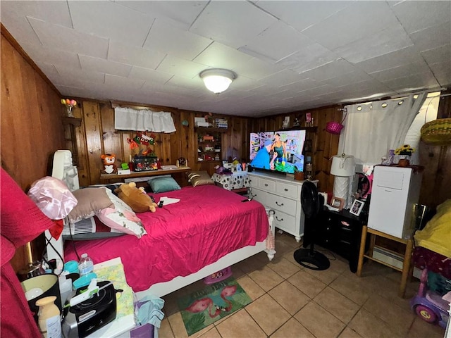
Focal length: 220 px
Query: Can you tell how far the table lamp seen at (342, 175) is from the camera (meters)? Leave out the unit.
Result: 2.544
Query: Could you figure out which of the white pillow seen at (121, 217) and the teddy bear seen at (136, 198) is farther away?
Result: teddy bear
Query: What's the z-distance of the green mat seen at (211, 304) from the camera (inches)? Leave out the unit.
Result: 75.4
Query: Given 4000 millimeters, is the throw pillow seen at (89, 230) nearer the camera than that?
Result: Yes
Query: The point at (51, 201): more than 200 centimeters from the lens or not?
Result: No
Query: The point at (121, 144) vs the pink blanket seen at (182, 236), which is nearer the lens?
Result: pink blanket seen at (182, 236)
